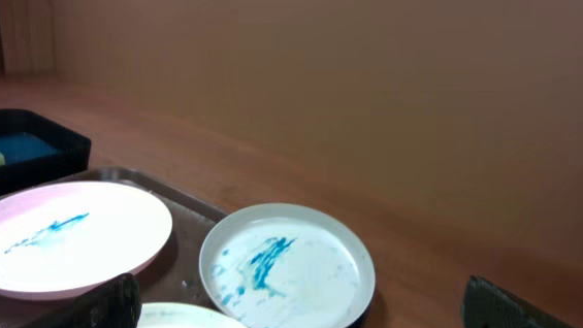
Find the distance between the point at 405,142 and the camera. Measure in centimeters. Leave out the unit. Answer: 57.9
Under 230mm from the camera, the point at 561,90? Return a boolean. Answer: False
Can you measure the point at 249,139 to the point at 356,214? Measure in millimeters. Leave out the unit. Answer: 296
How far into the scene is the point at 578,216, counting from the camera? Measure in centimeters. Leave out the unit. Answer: 49.6
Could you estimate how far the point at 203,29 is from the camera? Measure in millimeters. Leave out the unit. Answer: 685
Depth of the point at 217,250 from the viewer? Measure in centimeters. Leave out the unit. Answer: 36.8
